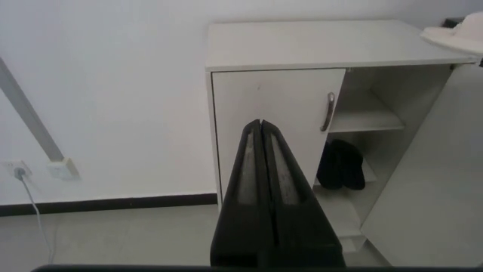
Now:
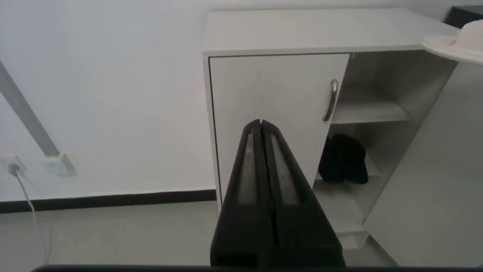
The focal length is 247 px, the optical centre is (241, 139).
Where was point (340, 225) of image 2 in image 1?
[339, 229]
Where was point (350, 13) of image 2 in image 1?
[347, 26]
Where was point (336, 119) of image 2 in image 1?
[334, 127]
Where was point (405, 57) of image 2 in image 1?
[401, 68]
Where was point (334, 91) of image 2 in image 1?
[331, 101]
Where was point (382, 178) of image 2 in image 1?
[379, 183]
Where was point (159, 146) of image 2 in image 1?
[162, 152]
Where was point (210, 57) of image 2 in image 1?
[212, 72]
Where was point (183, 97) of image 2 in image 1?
[185, 105]
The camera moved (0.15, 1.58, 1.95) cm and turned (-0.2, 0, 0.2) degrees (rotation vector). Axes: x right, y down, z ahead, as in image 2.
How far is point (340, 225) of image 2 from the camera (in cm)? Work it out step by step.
In image 1: (339, 229)
Lens distortion: small
Without the rotation = (339, 229) rotated by (0.2, 0, -0.2) degrees = (339, 228)
Parallax in y = 228 − 225 = 3 px, too small to triangulate
Depth by eye ≈ 79.9 cm
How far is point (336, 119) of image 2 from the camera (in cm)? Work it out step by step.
In image 1: (334, 127)
Lens distortion: small
Without the rotation = (334, 127) rotated by (0.2, 0, -0.2) degrees = (334, 126)
Parallax in y = 126 − 119 = 7 px, too small to triangulate
Depth by eye ≈ 55.4 cm
